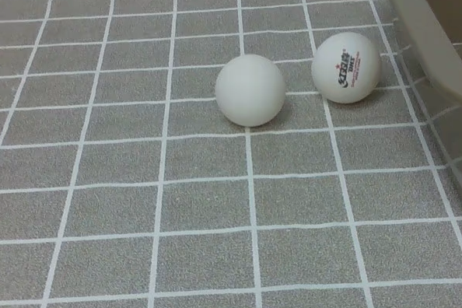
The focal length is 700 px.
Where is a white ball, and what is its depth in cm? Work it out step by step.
Location: (251, 80)
Edges: (225, 65), (275, 115)
Size in pixels = sqrt((275 - 225)^2 + (115 - 65)^2) = 71 px
True size ≈ 3.9 cm
Distance from the camera = focal length * true size / size in pixels = 700 * 3.9 / 71 = 38.5 cm
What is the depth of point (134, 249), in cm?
32.8
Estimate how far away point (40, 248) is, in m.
0.330
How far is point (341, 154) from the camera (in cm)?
37.6
